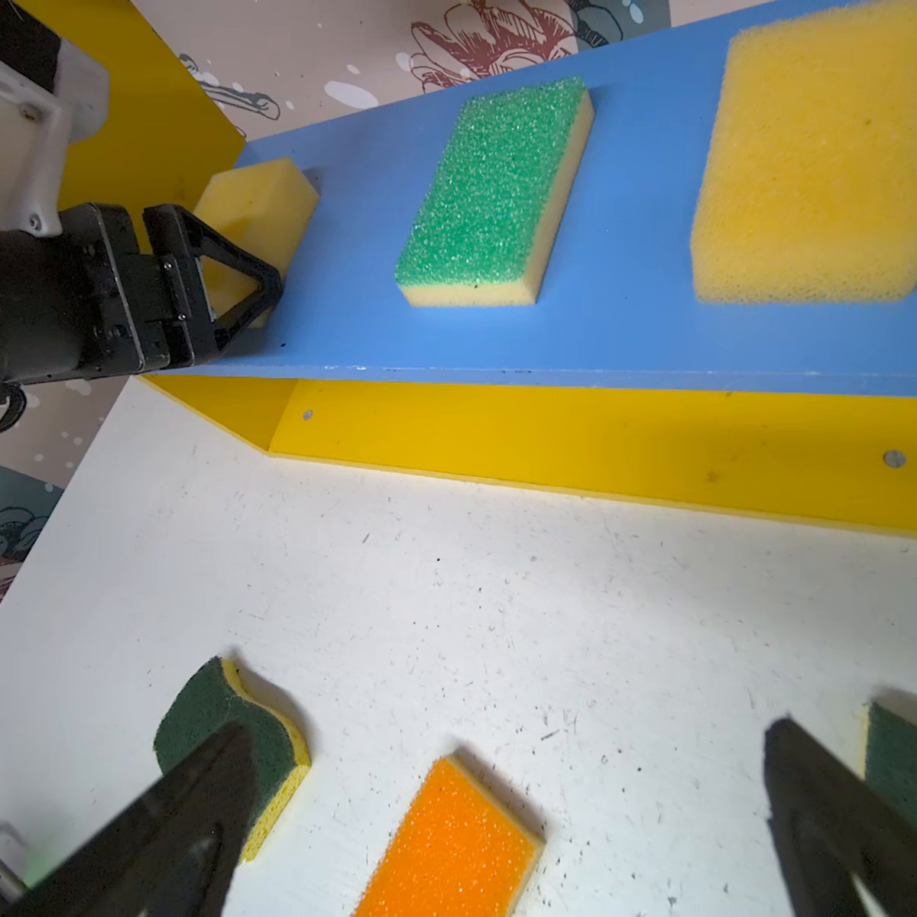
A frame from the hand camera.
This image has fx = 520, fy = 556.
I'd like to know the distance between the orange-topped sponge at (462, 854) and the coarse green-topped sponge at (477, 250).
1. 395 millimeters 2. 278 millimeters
2
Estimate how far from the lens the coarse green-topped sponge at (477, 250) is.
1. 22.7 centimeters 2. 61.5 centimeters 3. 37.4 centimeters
1
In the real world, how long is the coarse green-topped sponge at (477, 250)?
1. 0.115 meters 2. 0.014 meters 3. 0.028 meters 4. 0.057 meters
1
